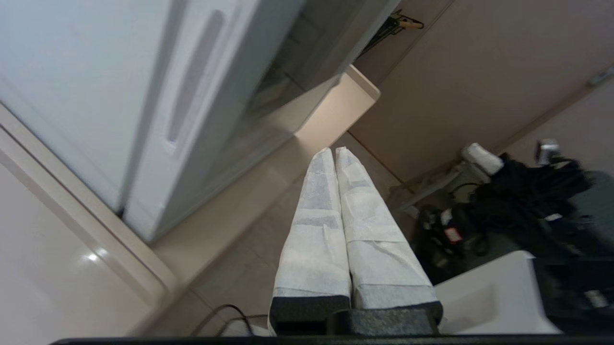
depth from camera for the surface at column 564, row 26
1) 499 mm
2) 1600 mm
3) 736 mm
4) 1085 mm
4
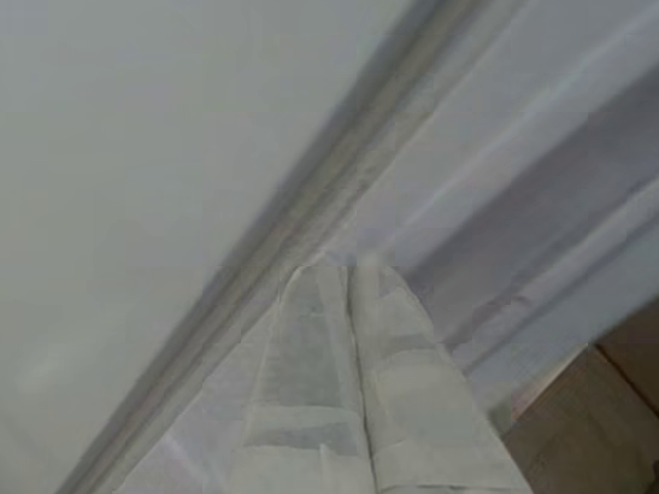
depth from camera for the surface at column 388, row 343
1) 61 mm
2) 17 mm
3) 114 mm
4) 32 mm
3
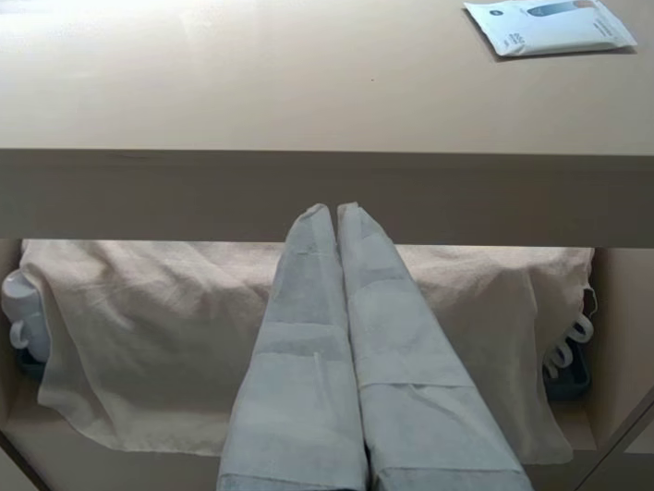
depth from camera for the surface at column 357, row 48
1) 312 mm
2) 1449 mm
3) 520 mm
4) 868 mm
3
